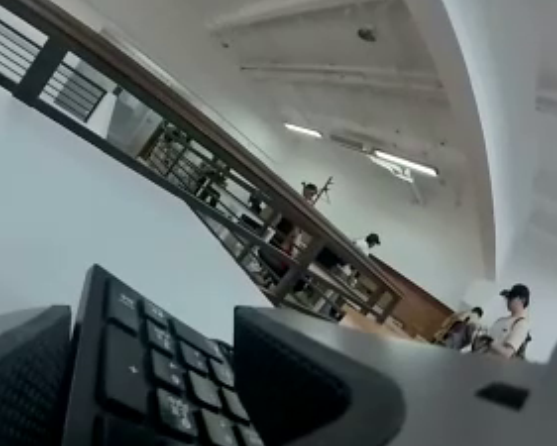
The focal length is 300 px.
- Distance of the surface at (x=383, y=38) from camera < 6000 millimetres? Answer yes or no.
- yes
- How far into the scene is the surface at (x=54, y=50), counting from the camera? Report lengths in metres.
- I'd say 0.496 metres.
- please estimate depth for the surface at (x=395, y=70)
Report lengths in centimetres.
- Close to 415.2 centimetres.
